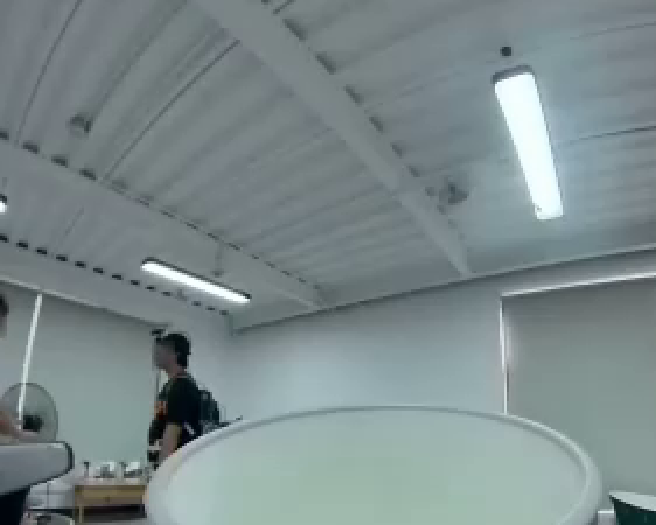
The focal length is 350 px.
As far as I can tell, the point at column 66, row 173 is 291 cm from the camera.
Of the pair the point at column 253, row 400 and the point at column 255, row 199, the one farther out is the point at column 253, row 400.
The distance between the lens and the point at column 645, row 302 is 287 cm.
From the viewpoint of this photo, the point at column 330, row 218 is 358 cm away.
The actual distance between the point at column 66, row 173 and the point at column 645, row 432 is close to 585 cm.
Depth comparison of the point at column 402, row 379 and the point at column 645, row 432: the farther is the point at column 402, row 379.
